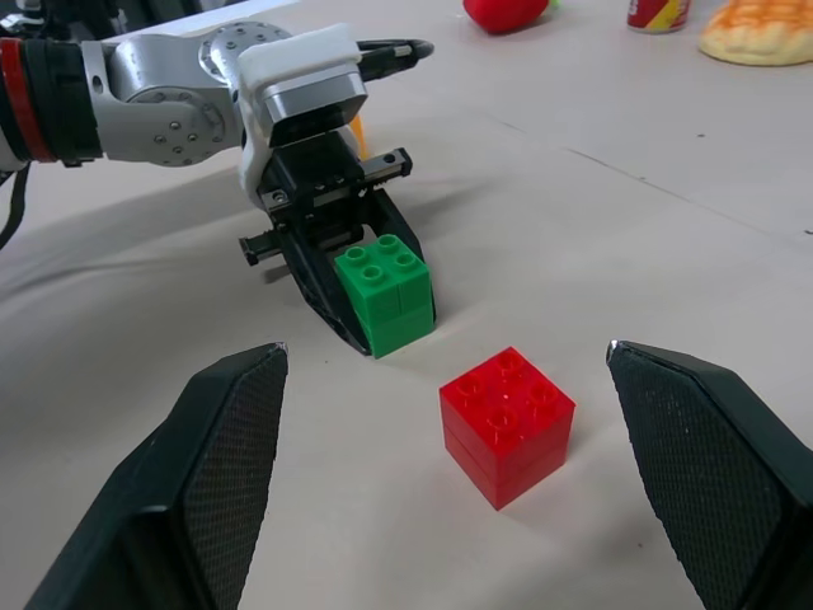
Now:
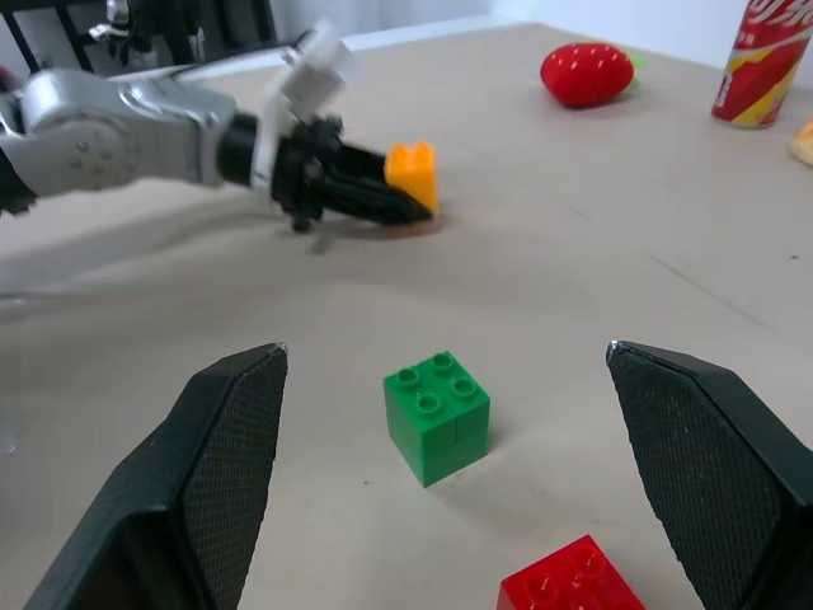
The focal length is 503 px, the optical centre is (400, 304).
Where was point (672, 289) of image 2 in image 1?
[595, 179]
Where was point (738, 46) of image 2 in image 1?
out of view
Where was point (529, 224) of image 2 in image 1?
[462, 143]
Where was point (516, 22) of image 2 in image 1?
out of view
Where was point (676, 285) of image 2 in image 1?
[598, 175]
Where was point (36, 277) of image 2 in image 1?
out of view
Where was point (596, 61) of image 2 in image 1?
out of view
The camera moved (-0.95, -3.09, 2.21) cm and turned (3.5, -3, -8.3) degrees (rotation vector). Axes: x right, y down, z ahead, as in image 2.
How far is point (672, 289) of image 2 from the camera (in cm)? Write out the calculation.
Same point in image 1: (595, 179)
Lens distortion: small
Without the rotation = (595, 179) rotated by (-3.5, 3, 8.3) degrees = (638, 240)
Disparity in y = 240 - 289 = -49 px
Pixels from centre = 240 - 304 = -64 px
Depth = (focal length × move down - pixels from centre × move ahead) / disparity = (503 × (-3.09) - (-64) × 2.21) / (-49) = (-1554.27 - (-141.44)) / (-49) = -1412.83 / (-49) = 28.8 cm
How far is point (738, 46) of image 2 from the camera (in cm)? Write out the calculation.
Same point in image 1: out of view, so can't triangulate
Estimated depth ≈ 43.3 cm
